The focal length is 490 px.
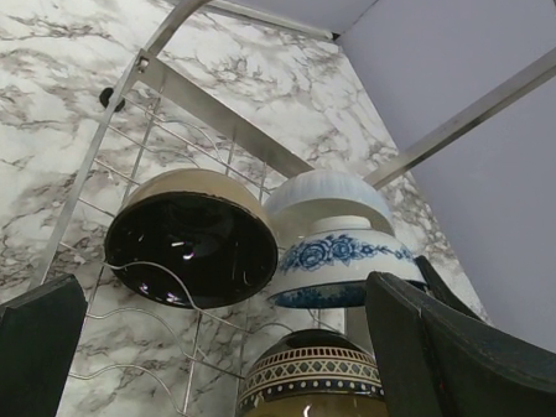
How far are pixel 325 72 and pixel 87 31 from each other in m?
0.43

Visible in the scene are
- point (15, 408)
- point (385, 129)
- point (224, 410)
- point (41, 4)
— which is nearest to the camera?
point (15, 408)

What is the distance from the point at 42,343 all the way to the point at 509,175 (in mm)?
817

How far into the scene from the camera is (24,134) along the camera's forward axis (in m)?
0.37

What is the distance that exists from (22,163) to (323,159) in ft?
1.34

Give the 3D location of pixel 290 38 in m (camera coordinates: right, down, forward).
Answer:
(0.019, -0.269, 0.780)

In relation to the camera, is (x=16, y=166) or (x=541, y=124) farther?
(x=541, y=124)

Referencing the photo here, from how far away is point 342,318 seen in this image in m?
0.54

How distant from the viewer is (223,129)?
0.46 m

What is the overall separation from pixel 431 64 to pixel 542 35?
0.17 m

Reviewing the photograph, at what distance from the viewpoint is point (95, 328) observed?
33.6cm

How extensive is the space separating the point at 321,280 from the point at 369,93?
0.67 meters

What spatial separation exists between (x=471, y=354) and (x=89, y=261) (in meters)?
0.33

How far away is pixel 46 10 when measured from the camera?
0.45 metres

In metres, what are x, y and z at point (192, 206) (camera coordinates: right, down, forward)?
(-0.059, -0.002, 0.329)

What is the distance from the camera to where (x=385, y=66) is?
912 millimetres

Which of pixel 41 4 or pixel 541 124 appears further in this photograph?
pixel 541 124

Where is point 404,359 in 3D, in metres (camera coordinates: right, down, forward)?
(0.030, 0.036, 0.117)

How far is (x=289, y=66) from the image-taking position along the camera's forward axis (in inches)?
28.83

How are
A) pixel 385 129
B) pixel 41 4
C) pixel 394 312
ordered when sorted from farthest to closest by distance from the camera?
pixel 385 129
pixel 41 4
pixel 394 312

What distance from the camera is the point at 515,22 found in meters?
0.78

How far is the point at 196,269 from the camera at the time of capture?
1.126ft

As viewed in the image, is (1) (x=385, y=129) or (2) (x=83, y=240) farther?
(1) (x=385, y=129)
